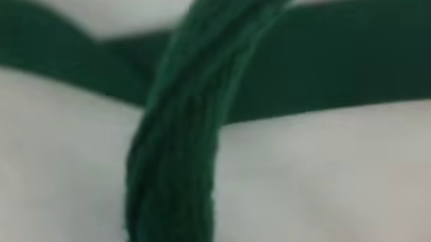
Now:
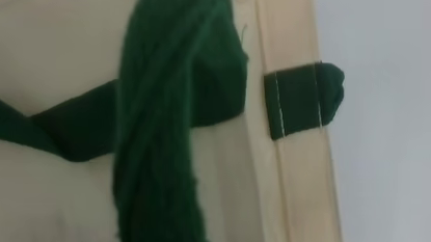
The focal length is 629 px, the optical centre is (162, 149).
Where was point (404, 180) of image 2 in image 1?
out of view
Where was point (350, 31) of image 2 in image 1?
out of view
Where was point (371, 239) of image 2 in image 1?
out of view
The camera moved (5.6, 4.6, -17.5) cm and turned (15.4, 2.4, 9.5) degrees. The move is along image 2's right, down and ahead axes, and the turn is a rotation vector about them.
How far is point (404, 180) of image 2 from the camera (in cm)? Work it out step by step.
Same point in image 1: out of view, so can't triangulate
Depth ≈ 41.9 cm
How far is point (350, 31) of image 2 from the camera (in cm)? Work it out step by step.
Same point in image 1: out of view, so can't triangulate
Depth ≈ 42.5 cm
